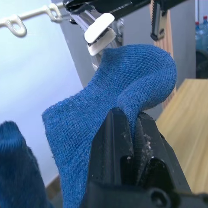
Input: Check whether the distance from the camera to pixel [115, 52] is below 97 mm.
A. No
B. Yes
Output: A
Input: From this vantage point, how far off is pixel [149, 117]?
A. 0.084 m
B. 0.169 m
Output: A
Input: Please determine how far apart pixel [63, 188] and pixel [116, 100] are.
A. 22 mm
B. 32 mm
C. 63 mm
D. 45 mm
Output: C
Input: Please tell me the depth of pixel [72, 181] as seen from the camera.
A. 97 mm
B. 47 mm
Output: A
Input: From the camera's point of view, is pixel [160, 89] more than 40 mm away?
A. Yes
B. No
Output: A
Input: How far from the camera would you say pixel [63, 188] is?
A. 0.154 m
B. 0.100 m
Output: B
